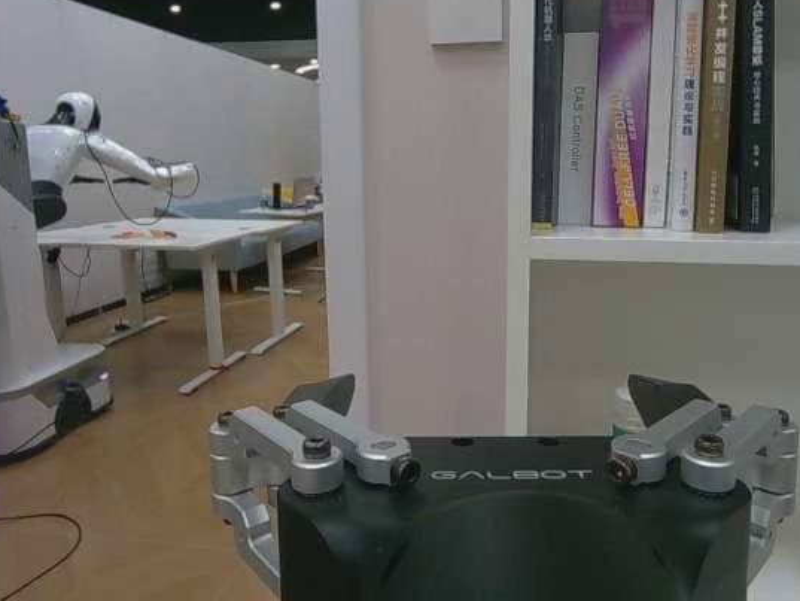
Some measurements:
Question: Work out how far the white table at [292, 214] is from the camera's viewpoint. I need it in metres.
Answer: 4.573 metres.

